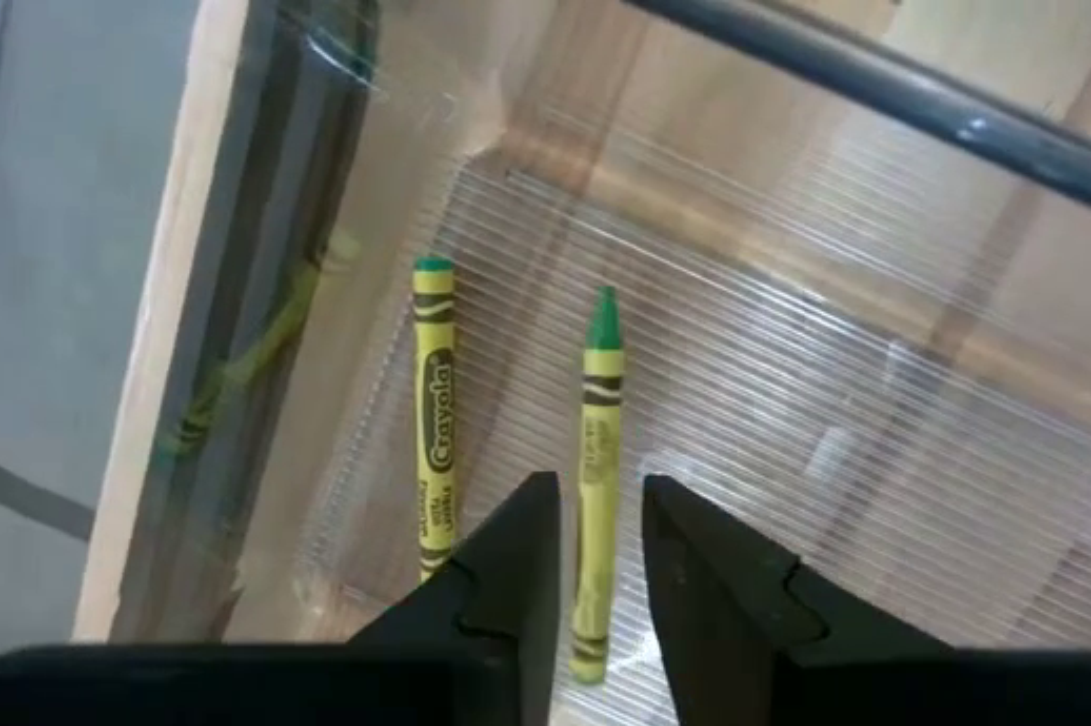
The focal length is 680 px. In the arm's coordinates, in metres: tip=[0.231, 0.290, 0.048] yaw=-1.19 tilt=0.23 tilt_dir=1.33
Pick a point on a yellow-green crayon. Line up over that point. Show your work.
Yellow-green crayon: at (603, 358)
Where the gripper would land: (620, 444)
Gap right in the picture ≈ -0.004 m
Gap up in the picture ≈ 0.016 m
Picture right, in the arm's axes = (cos(yaw), sin(yaw)) = (cos(-1.19), sin(-1.19)) = (0.372, -0.928)
Picture up, in the arm's axes = (-sin(yaw), cos(yaw)) = (0.928, 0.372)
Move = gap right × picture right + gap up × picture up = -0.004 × (0.372, -0.928) + 0.016 × (0.928, 0.372) = (0.013, 0.010) m
New position = tip + move = (0.231, 0.290) + (0.013, 0.010) = (0.244, 0.300) m
Distance to move = √(0.013² + 0.010²) = 0.016 m
Lined up already (within 0.02 m)? 0.016 < 0.02, so yes
